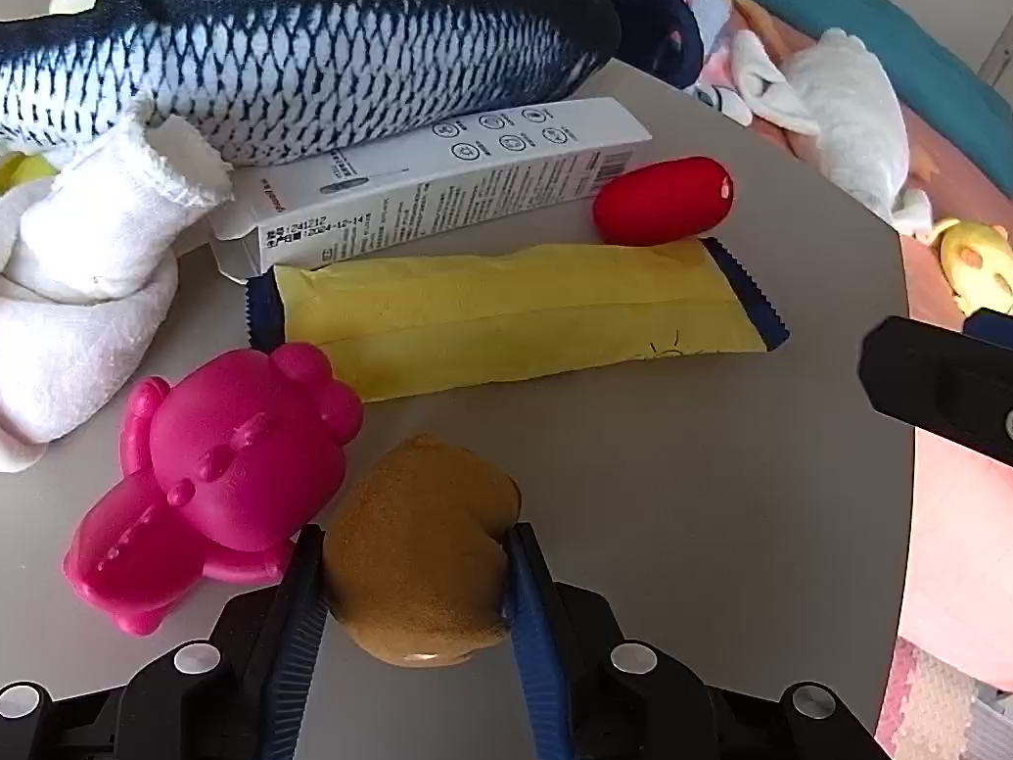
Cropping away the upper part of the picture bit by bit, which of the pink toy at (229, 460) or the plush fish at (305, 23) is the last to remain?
The pink toy.

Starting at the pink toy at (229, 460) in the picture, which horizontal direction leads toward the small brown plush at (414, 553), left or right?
Right.

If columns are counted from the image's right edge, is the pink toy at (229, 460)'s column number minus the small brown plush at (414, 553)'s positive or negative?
Positive.

